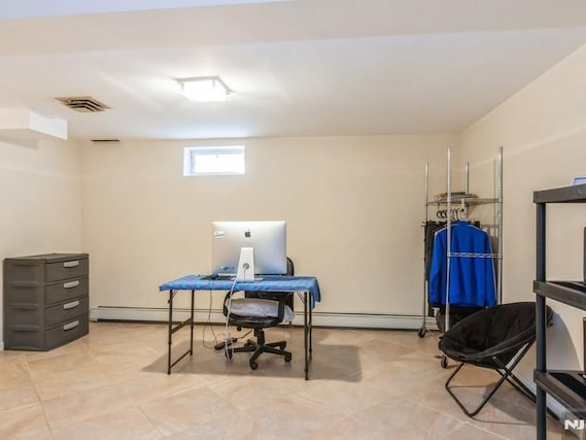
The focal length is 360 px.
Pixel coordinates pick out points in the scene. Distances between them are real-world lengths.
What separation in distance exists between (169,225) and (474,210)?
3699 mm

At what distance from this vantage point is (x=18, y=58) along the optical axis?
94.8 inches

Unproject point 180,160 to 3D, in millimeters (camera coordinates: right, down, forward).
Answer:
(-1471, -784, 4805)

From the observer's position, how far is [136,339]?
4.12 m

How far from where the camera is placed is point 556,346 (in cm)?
240

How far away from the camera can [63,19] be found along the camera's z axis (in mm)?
1744

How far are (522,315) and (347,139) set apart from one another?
8.89 ft

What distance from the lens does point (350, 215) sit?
451 cm

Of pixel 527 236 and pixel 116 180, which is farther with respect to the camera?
pixel 116 180

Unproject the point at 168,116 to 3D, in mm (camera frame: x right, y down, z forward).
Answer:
(-1267, -1049, 3730)

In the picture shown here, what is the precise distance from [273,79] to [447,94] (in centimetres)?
145

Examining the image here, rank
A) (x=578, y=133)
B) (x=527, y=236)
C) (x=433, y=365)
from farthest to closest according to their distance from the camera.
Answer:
(x=433, y=365) > (x=527, y=236) > (x=578, y=133)

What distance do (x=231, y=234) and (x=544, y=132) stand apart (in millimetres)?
2474

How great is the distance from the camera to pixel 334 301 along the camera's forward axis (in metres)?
4.53

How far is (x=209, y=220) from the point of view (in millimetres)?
4729

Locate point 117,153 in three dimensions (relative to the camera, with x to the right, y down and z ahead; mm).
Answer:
(-2327, -891, 4882)

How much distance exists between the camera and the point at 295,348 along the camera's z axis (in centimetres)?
381

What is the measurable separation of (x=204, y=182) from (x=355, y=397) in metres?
3.16

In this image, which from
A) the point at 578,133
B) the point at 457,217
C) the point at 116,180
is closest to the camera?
the point at 578,133

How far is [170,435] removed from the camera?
2246 mm

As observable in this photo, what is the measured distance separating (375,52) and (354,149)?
226 cm

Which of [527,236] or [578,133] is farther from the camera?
[527,236]

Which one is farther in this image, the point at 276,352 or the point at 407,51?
the point at 276,352
